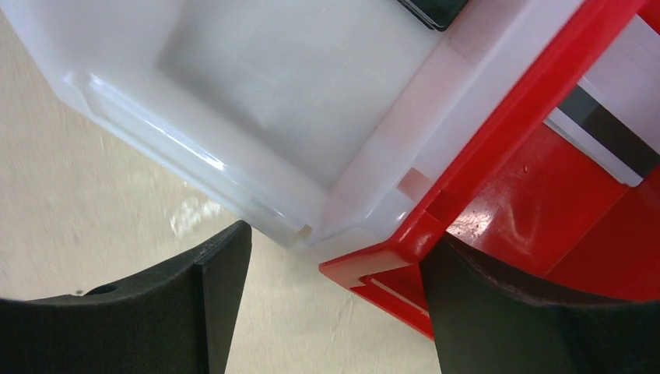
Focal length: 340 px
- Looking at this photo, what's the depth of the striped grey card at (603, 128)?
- 0.161 m
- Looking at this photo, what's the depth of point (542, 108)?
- 0.082 m
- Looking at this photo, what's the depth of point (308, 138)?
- 0.159 m
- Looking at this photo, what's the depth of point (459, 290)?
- 0.099 m
